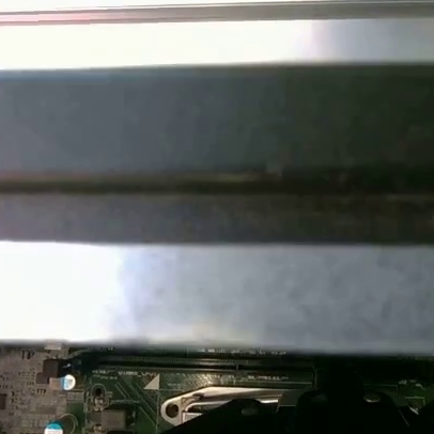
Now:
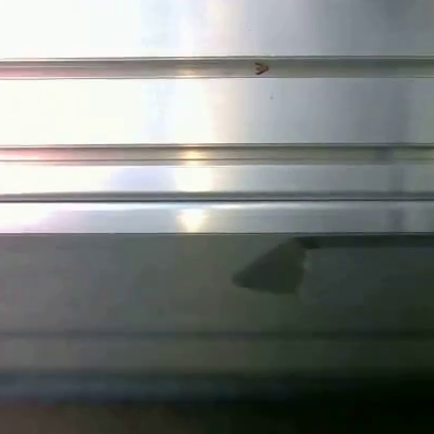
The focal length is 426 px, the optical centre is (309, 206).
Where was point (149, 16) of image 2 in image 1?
[186, 41]
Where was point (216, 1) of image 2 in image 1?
[245, 28]
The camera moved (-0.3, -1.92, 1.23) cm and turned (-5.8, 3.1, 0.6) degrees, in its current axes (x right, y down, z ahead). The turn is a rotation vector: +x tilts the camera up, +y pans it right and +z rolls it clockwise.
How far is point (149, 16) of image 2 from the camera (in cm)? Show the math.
Same point in image 1: (186, 41)
Lens distortion: small
With the camera's turn undone = (186, 41) rotated by (5.8, -3.1, -0.6) degrees = (152, -13)
Parallax in y = -13 - 16 = -29 px
Pixels from centre = -13 - 206 = -219 px
Depth = (focal length × move down - pixels from centre × move ahead) / parallax = (426 × (-1.92) - (-219) × 1.23) / (-29) = (-817.92 - (-269.37)) / (-29) = -548.55 / (-29) = 18.9 cm
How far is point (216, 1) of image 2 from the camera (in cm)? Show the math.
Same point in image 1: (245, 28)
Lens distortion: small
With the camera's turn undone = (245, 28) rotated by (5.8, -3.1, -0.6) degrees = (215, -26)
Parallax in y = -26 - 1 = -27 px
Pixels from centre = -26 - 206 = -232 px
Depth = (focal length × move down - pixels from centre × move ahead) / parallax = (426 × (-1.92) - (-232) × 1.23) / (-27) = (-817.92 - (-285.36)) / (-27) = -532.56 / (-27) = 19.7 cm
